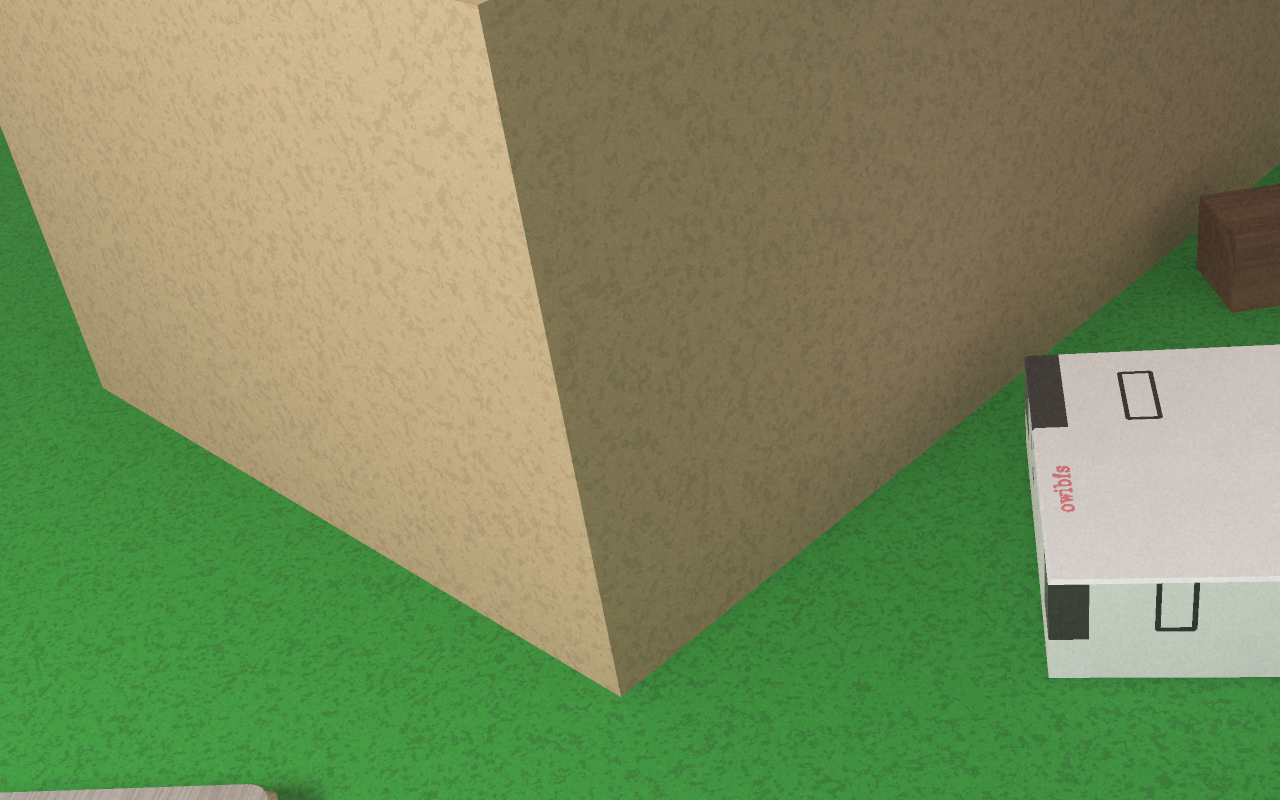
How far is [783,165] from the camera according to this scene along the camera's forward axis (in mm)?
354

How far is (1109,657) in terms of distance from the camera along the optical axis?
1.136ft

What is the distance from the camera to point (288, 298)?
15.57 inches

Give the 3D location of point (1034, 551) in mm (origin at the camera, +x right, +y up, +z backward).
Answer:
(100, -38, -392)

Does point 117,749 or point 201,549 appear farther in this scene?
point 201,549

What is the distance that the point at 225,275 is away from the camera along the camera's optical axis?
41.7cm

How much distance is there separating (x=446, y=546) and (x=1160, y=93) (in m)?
0.257

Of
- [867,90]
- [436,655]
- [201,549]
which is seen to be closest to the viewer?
[867,90]

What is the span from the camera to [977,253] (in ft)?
1.392

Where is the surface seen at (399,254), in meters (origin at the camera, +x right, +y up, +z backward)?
(-0.053, 0.032, -0.343)

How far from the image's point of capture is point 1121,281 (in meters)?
0.490

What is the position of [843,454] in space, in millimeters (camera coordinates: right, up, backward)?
(53, -14, -406)

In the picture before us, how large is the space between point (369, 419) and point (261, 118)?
81mm

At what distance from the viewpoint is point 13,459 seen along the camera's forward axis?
19.92 inches

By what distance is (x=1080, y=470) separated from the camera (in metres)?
0.369

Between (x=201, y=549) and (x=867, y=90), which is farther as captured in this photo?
(x=201, y=549)

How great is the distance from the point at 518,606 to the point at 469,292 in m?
0.093

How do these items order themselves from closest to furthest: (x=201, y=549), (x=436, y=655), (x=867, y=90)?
1. (x=867, y=90)
2. (x=436, y=655)
3. (x=201, y=549)

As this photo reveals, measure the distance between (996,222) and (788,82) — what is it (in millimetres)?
105

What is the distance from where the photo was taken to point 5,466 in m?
0.503

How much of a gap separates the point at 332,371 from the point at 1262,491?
0.746 ft

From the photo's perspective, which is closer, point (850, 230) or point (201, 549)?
point (850, 230)

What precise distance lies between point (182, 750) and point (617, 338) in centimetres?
15.2
